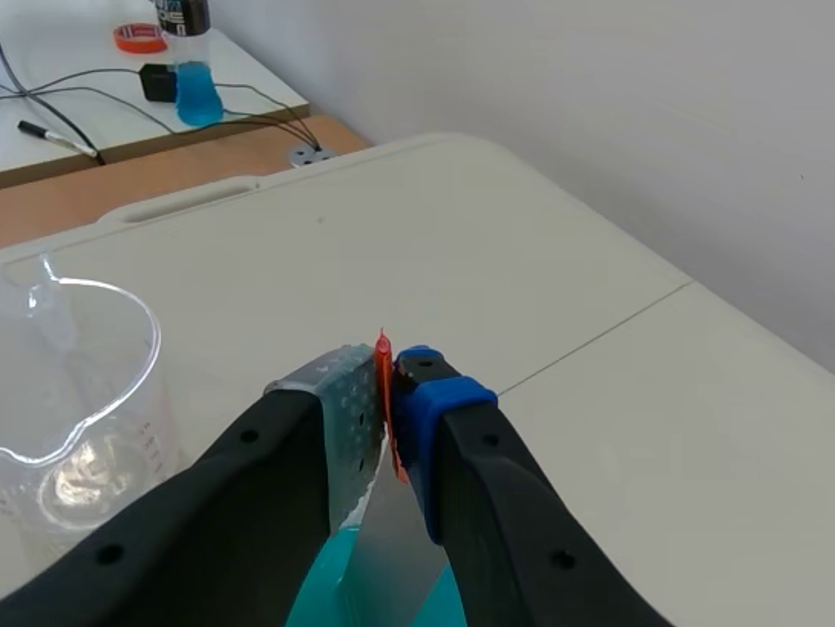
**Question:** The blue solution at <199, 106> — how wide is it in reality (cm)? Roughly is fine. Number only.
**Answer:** 6

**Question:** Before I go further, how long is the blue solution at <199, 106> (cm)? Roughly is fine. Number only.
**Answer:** 9

